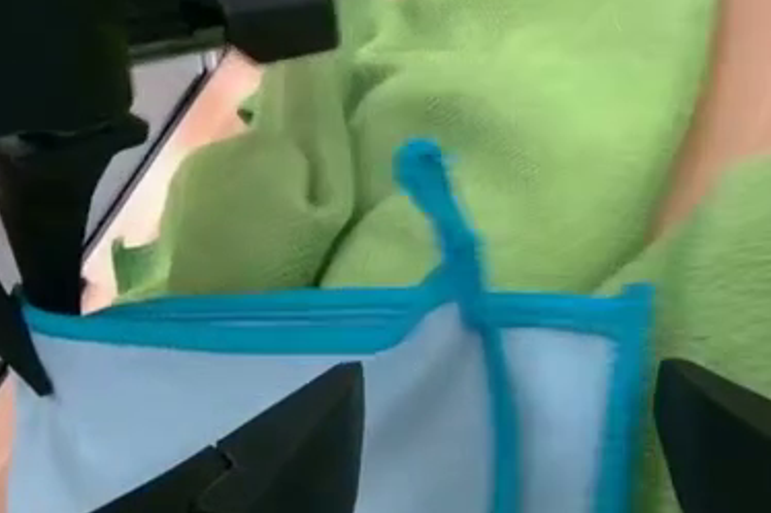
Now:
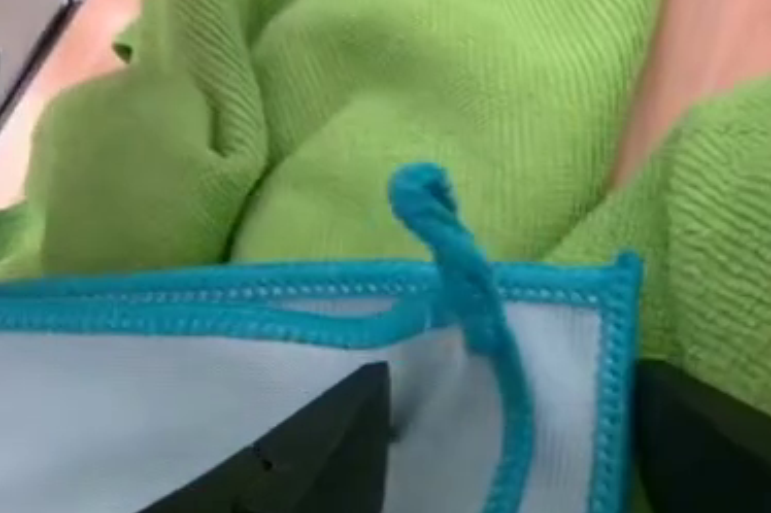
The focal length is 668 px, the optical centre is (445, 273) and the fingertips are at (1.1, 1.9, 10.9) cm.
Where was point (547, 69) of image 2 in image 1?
[599, 137]
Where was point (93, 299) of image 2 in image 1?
[198, 318]
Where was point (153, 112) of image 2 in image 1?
[262, 167]
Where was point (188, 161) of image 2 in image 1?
[287, 209]
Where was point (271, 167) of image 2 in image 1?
[358, 216]
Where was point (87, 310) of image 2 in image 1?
[192, 326]
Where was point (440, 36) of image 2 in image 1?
[508, 109]
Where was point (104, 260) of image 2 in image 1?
[215, 287]
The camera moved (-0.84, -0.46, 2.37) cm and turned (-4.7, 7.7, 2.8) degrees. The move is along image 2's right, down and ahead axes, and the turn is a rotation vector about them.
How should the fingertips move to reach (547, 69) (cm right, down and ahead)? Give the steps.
Same point in image 1: (599, 137)
Lens distortion: small
Without the rotation = (599, 137) rotated by (4.7, -7.7, -2.8) degrees = (501, 77)
Disparity in x = 501 − 547 = -46 px
Pixels from centre = 501 − 445 = 56 px
Depth = (focal length × move right − pixels from centre × move ahead) / disparity = (668 × (-0.84) − 56 × 2.37) / (-46) = (-561.12 − 132.72) / (-46) = -693.84 / (-46) = 15.1 cm
Right of the camera = (x − centre x) × depth / focal length = (547 − 445) × 15.1 / 668 = 2.3 cm
Down from the camera = (y − centre y) × depth / focal length = (69 − 273) × 15.1 / 668 = -4.6 cm
Offset = (right, down, depth) − fingertips = (2.3, -4.6, 15.1) − (1.1, 1.9, 10.9) = (1.2, -6.5, 4.2) cm
Would closing now pinch that exact spot? no
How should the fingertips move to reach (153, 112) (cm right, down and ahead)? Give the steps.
Same point in image 1: (262, 167)
Lens distortion: small
Without the rotation = (262, 167) rotated by (4.7, -7.7, -2.8) degrees = (150, 115)
Disparity in x = 150 − 153 = -3 px, too small to triangulate
Estimated depth ≈ 14.4 cm
Right of the camera = (x − centre x) × depth / focal length = (153 − 445) × 14.4 / 668 = -6.3 cm
Down from the camera = (y − centre y) × depth / focal length = (112 − 273) × 14.4 / 668 = -3.5 cm
Offset = (right, down, depth) − fingertips = (-6.3, -3.5, 14.4) − (1.1, 1.9, 10.9) = (-7.4, -5.4, 3.5) cm
Would closing now pinch that exact spot? no
